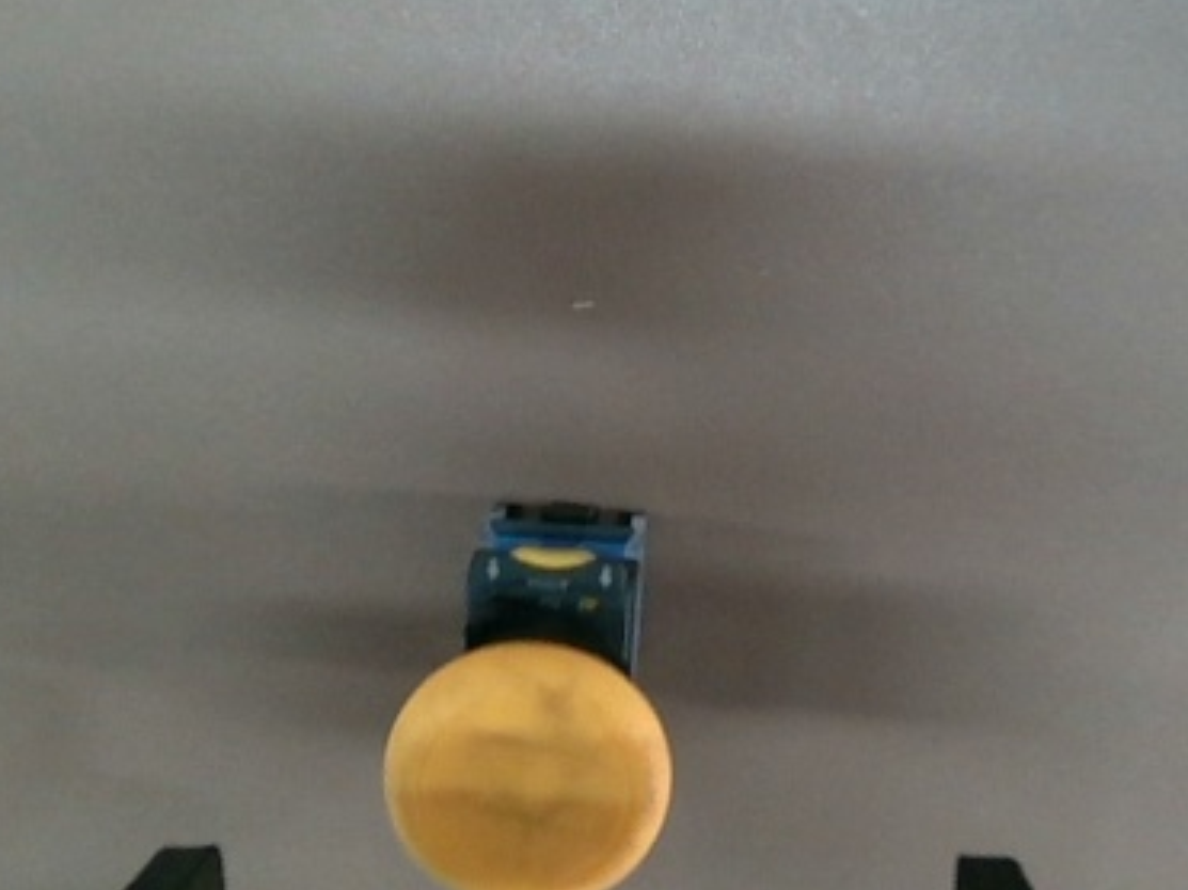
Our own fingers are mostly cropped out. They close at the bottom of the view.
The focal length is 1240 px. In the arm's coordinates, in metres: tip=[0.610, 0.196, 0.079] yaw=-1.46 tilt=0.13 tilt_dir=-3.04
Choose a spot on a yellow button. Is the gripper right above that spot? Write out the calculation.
Yellow button: pixel (529, 750)
Where the gripper would land: (603, 872)
Error right in the image ≈ -0.009 m
Error up in the image ≈ 0.018 m
Image right, in the arm's axes = (cos(yaw), sin(yaw)) = (cos(-1.46), sin(-1.46)) = (0.111, -0.994)
Image up, in the arm's axes = (-sin(yaw), cos(yaw)) = (0.994, 0.111)
Move = error right × image right + error up × image up = -0.009 × (0.111, -0.994) + 0.018 × (0.994, 0.111) = (0.017, 0.011) m
Goal = tip + move = (0.610, 0.196) + (0.017, 0.011) = (0.627, 0.207) m
Distance to move = √(0.017² + 0.011²) = 0.02025 m
Lined up (within 0.02 m)? 0.02025 ≥ 0.02, so no
